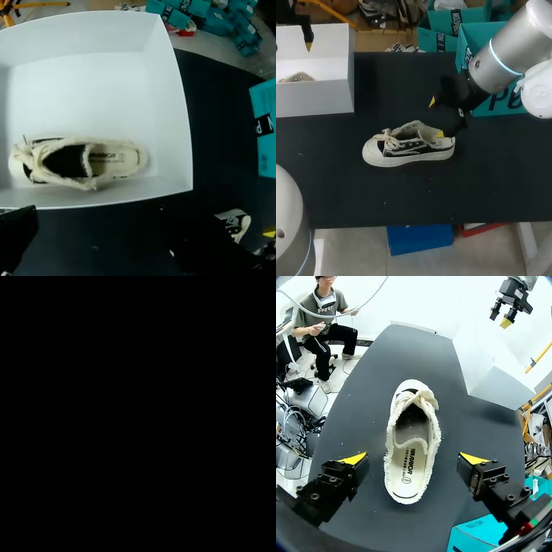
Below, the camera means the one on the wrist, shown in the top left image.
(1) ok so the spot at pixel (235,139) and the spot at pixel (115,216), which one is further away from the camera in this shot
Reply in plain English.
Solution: The spot at pixel (235,139) is the more distant one.
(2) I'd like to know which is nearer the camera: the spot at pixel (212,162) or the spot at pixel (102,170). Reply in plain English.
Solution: Should be the spot at pixel (102,170).
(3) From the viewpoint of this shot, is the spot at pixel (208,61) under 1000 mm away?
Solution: yes
